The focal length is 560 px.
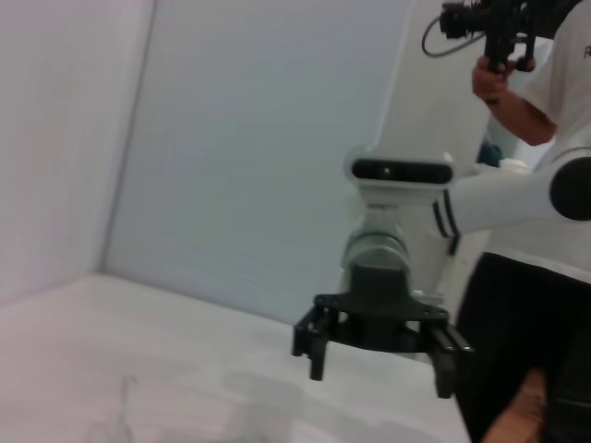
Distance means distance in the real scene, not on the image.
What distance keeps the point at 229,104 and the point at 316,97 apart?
0.431 feet

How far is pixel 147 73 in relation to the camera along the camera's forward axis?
2.805 feet

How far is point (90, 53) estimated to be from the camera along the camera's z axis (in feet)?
2.376

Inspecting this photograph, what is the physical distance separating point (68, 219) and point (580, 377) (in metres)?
0.775

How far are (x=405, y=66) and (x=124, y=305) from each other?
1.216 meters

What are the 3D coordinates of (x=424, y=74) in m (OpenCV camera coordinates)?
(0.403, -0.448, 1.689)

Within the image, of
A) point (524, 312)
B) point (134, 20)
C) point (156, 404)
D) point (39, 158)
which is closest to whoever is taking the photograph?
point (156, 404)

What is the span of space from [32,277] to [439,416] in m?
0.555

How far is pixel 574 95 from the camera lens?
0.975m

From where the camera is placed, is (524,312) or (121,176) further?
(524,312)

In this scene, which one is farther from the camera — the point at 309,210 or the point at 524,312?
the point at 524,312

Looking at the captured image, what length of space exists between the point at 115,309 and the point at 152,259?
0.480 feet

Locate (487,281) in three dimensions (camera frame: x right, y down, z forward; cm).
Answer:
(39.4, 11.4, 112.8)

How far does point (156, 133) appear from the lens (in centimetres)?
87.0

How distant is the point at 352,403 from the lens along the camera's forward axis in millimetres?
672

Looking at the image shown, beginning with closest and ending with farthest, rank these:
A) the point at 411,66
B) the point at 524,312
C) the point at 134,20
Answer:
the point at 134,20, the point at 524,312, the point at 411,66

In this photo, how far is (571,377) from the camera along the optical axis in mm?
843

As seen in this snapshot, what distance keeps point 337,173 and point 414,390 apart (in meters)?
0.330

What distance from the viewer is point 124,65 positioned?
0.820 m

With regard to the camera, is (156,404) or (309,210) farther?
(309,210)

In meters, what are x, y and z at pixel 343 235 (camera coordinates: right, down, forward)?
(0.084, 0.018, 0.872)

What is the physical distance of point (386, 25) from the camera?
2.656ft

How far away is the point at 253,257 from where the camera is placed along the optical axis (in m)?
0.891
